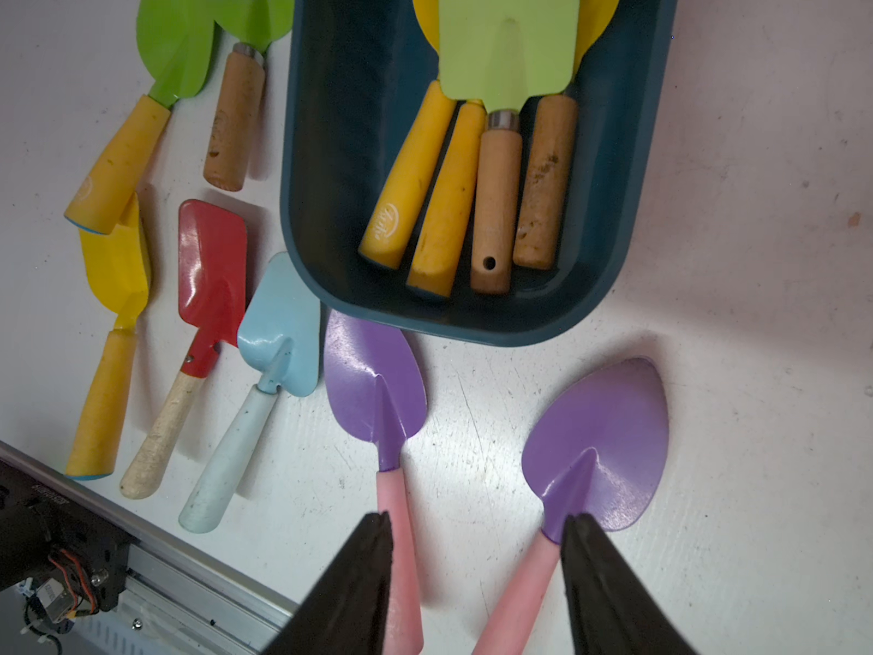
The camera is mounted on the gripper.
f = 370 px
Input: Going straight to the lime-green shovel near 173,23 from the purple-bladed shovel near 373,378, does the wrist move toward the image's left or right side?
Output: left
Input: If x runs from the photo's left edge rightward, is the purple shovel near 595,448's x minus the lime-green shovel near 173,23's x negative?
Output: no
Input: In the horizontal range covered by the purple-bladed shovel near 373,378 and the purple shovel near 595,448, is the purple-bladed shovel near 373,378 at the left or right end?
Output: left
